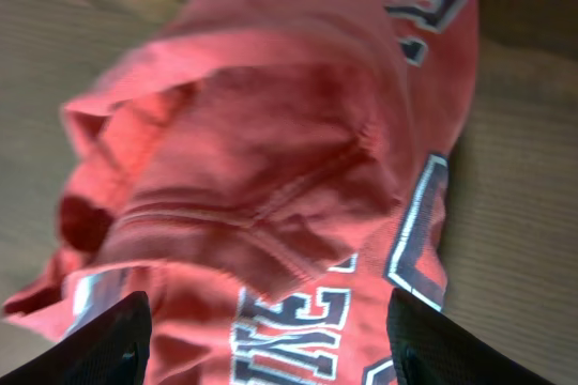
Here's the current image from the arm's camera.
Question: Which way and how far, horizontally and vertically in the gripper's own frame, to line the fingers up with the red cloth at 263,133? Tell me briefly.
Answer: Move 0.1 centimeters left and 4.0 centimeters up.

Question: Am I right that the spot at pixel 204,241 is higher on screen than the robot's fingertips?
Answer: Yes.

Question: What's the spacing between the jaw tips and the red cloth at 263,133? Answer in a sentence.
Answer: The red cloth at 263,133 sits 5.9 centimeters from the gripper's fingertips.

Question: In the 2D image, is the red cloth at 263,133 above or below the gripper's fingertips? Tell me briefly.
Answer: The red cloth at 263,133 appears above the gripper's fingertips in the 2D image.

